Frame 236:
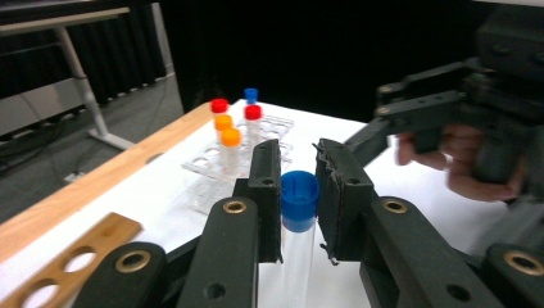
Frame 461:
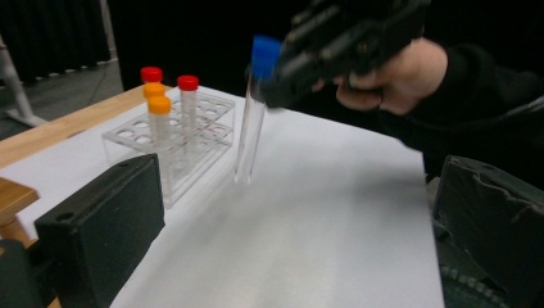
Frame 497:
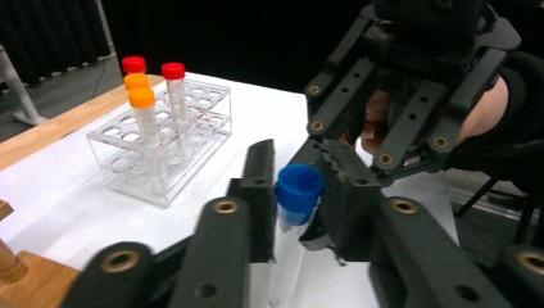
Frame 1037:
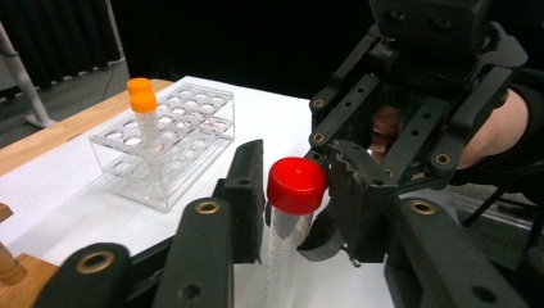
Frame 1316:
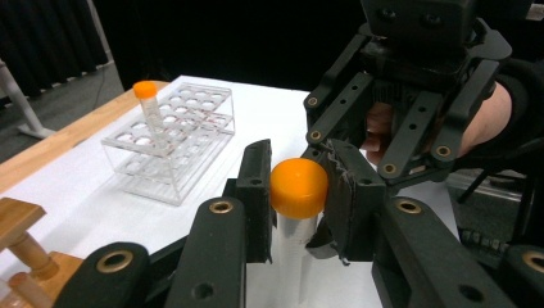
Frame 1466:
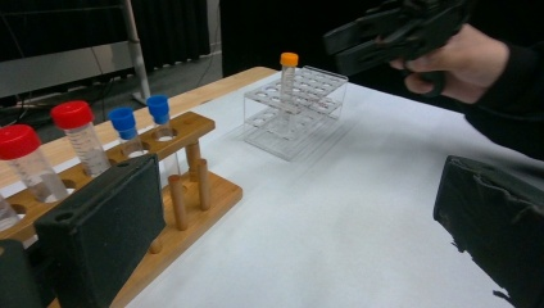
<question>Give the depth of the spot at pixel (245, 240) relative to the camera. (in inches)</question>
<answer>The depth is 10.3 inches.</answer>
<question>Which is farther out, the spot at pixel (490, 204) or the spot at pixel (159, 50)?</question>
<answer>The spot at pixel (159, 50) is further.</answer>
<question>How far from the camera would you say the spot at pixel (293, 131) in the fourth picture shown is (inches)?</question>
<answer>Roughly 16.9 inches.</answer>
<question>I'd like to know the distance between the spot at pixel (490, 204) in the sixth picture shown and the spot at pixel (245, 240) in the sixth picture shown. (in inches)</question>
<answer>I get 8.6 inches.</answer>
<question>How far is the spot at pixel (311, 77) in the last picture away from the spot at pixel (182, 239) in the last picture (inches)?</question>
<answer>I get 11.8 inches.</answer>
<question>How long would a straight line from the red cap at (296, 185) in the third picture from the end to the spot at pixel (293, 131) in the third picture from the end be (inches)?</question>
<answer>About 13.3 inches.</answer>
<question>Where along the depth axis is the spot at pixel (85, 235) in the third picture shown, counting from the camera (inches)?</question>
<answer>Approximately 10.3 inches.</answer>
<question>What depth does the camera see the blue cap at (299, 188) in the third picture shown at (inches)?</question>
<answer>The blue cap at (299, 188) in the third picture shown sits about 3.7 inches away.</answer>
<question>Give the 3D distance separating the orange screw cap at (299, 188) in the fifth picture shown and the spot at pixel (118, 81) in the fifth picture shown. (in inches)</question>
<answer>Roughly 96.0 inches in a straight line.</answer>
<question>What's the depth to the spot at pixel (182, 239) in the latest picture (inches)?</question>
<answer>It's about 9.5 inches away.</answer>
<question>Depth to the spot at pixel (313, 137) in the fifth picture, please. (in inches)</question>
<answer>Roughly 5.8 inches.</answer>
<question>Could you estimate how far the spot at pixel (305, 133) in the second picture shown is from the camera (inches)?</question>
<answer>Depth: 19.2 inches.</answer>
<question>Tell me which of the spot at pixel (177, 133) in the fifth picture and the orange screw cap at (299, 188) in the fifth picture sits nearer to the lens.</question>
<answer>That would be the orange screw cap at (299, 188) in the fifth picture.</answer>
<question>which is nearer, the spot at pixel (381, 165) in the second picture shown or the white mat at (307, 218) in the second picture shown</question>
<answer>The white mat at (307, 218) in the second picture shown sits closer.</answer>
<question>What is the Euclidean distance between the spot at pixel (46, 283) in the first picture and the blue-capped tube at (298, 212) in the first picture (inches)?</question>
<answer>It's about 8.3 inches.</answer>
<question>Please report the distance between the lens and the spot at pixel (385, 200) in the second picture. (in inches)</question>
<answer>It's about 14.4 inches away.</answer>
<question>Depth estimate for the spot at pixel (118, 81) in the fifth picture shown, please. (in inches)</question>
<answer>Looks like 84.1 inches.</answer>
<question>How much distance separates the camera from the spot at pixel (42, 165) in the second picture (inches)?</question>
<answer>Approximately 13.6 inches.</answer>
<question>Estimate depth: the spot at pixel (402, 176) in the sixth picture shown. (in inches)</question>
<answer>13.9 inches or so.</answer>
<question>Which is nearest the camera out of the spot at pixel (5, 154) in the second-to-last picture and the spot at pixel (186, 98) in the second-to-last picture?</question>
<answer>Closer: the spot at pixel (186, 98) in the second-to-last picture</answer>
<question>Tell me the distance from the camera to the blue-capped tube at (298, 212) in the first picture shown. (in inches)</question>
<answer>It's 3.6 inches away.</answer>
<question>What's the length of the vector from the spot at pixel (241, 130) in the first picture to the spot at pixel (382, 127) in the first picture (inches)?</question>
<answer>9.8 inches</answer>
